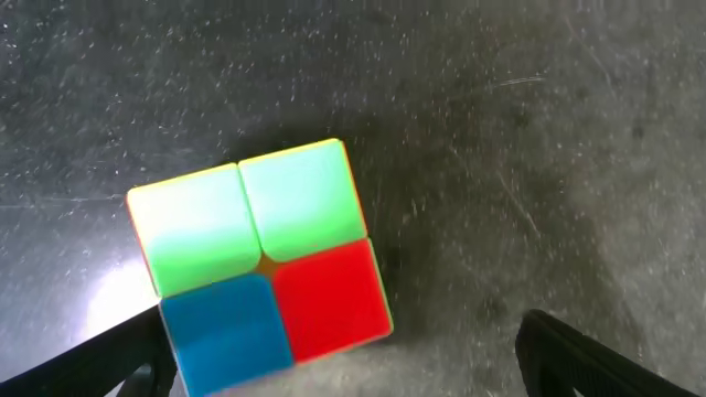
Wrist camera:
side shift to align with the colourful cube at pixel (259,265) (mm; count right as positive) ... -22
